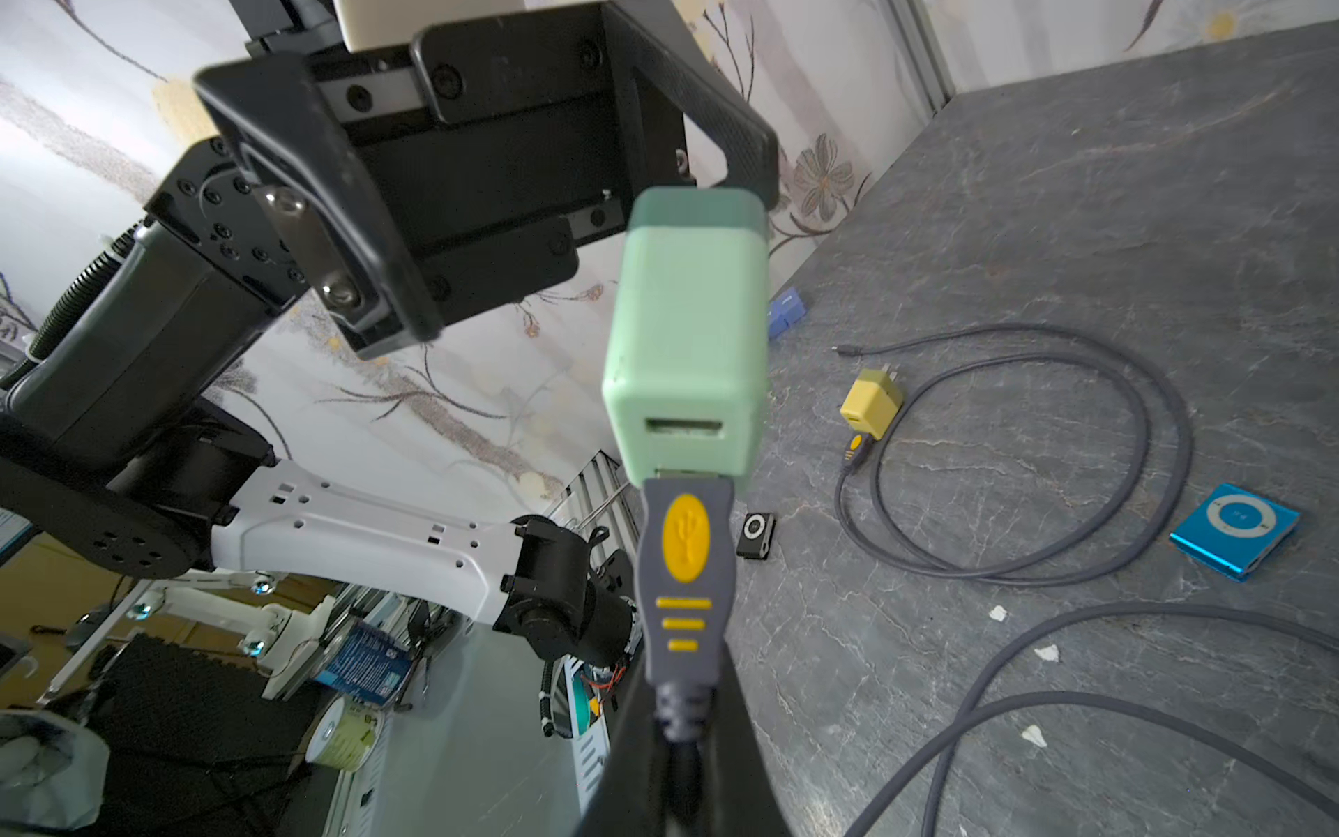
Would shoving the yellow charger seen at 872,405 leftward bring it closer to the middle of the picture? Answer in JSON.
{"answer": "yes"}
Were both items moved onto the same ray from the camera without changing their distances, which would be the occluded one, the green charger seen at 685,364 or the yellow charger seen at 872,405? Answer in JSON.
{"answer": "the yellow charger"}
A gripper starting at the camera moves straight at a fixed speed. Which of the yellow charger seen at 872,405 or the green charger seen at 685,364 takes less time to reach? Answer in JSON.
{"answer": "the green charger"}
